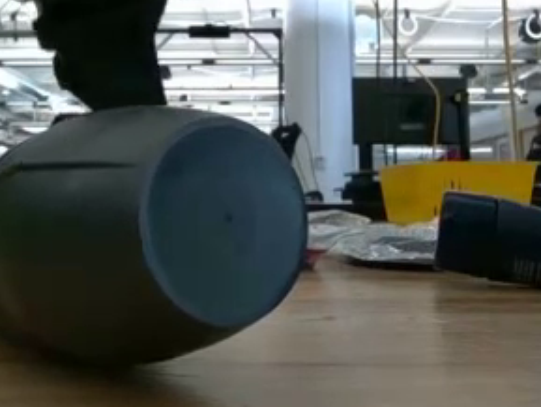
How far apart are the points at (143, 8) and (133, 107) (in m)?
0.052
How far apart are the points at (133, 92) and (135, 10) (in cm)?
4.3
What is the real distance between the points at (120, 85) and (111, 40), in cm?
2.5
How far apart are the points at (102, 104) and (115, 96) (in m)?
0.055
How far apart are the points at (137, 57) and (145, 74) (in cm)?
1.0
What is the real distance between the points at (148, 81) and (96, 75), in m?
0.027
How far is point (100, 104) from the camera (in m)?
0.369
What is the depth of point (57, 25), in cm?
36.1
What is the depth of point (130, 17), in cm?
31.4
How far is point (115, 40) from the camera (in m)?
0.323
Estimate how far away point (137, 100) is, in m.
0.322
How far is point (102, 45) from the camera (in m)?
0.319
